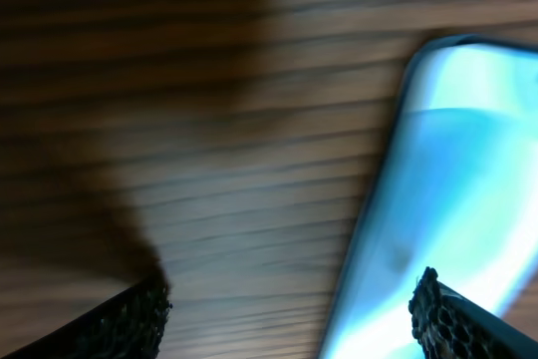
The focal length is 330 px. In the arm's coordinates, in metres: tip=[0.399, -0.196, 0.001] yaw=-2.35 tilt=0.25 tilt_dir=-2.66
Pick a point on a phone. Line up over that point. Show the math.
Phone: pixel (496, 164)
Going straight down, the gripper lands at: (284, 269)
Offset right in the image: about 0.061 m
Offset up in the image: about 0.035 m
Image right, in the arm's axes = (cos(yaw), sin(yaw)) = (cos(-2.35), sin(-2.35)) = (-0.703, -0.711)
Image up, in the arm's axes = (-sin(yaw), cos(yaw)) = (0.711, -0.703)
Move = offset right * image right + offset up * image up = 0.061 * (-0.703, -0.711) + 0.035 * (0.711, -0.703) = (-0.018, -0.068) m
Goal = tip + move = (0.399, -0.196) + (-0.018, -0.068) = (0.381, -0.264) m
Distance to move = sqrt((-0.018)^2 + (-0.068)^2) = 0.070 m
Lined up already (within 0.02 m)? 0.070 >= 0.02, so no
